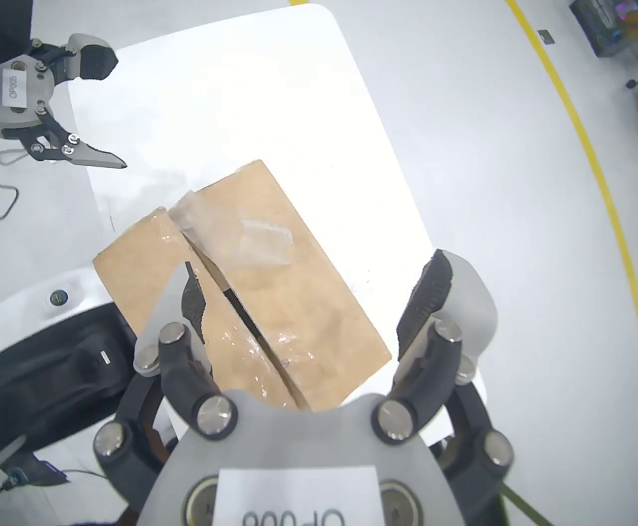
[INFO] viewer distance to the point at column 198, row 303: 11 cm.
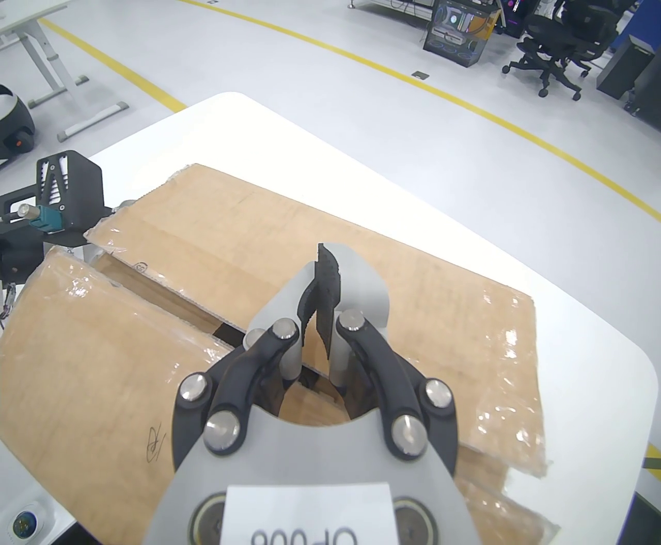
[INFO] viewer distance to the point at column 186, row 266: 18 cm.
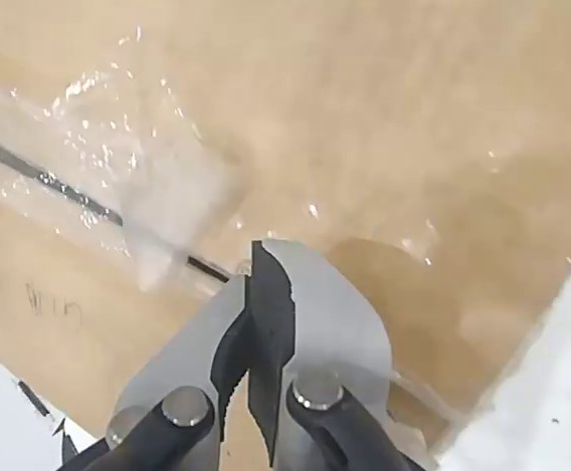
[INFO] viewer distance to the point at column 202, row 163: 16 cm.
